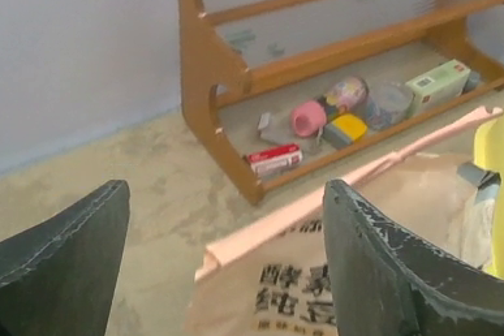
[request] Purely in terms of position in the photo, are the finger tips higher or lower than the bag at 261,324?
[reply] In the photo, the finger tips appear higher than the bag at 261,324.
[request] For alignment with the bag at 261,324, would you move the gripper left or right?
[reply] Right for the bag at 261,324.
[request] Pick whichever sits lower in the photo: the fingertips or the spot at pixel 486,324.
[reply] In the photo, the spot at pixel 486,324 appears lower than the fingertips.
